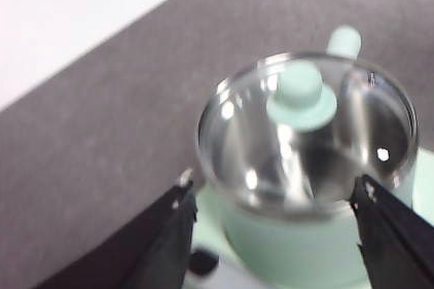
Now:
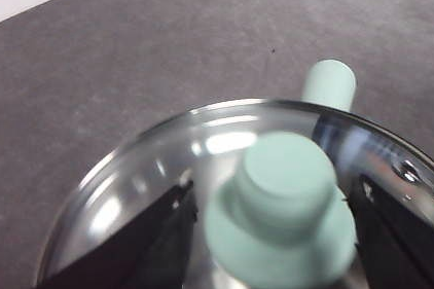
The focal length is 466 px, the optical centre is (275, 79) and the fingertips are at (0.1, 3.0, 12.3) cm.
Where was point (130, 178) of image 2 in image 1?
[235, 95]
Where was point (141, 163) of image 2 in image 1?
[239, 89]
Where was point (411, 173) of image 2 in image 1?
[373, 82]
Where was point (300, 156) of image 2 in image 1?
[306, 71]
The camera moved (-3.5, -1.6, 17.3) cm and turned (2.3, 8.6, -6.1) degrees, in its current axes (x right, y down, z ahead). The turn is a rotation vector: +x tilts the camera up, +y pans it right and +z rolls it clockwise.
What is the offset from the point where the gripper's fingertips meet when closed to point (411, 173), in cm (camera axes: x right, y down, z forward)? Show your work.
Same point in image 1: (373, 82)
Lens distortion: small
Without the rotation = (373, 82) rotated by (-2.3, -8.6, 6.1) degrees = (300, 107)
Parallax in x = 300 − 411 = -111 px
Pixels from centre = 300 − 275 = 25 px
Depth = (focal length × move right − pixels from centre × move ahead) / parallax = (466 × (-3.5) − 25 × 17.3) / (-111) = (-1631 − 432.5) / (-111) = -2063.5 / (-111) = 18.6 cm
Right of the camera = (x − centre x) × depth / focal length = (411 − 275) × 18.6 / 466 = 5.4 cm
Down from the camera = (y − centre y) × depth / focal length = (173 − 79) × 18.6 / 466 = 3.8 cm
From the fingertips = (right, down, depth) − fingertips = (5.4, 3.8, 18.6) − (0.1, 3.0, 12.3) = (5.3, 0.8, 6.3) cm
Between the fingers? no
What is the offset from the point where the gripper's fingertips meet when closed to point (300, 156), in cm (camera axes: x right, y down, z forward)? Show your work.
Same point in image 1: (306, 71)
Lens distortion: small
Without the rotation = (306, 71) rotated by (-2.3, -8.6, 6.1) degrees = (236, 89)
Parallax in y = 89 − 156 = -67 px
Pixels from centre = 89 − 79 = 10 px
Depth = (focal length × move down − pixels from centre × move ahead) / parallax = (466 × (-1.6) − 10 × 17.3) / (-67) = (-745.6 − 173) / (-67) = -918.6 / (-67) = 13.7 cm
Right of the camera = (x − centre x) × depth / focal length = (300 − 275) × 13.7 / 466 = 0.7 cm
Down from the camera = (y − centre y) × depth / focal length = (156 − 79) × 13.7 / 466 = 2.3 cm
From the fingertips = (right, down, depth) − fingertips = (0.7, 2.3, 13.7) − (0.1, 3.0, 12.3) = (0.6, -0.7, 1.4) cm
Between the fingers? no
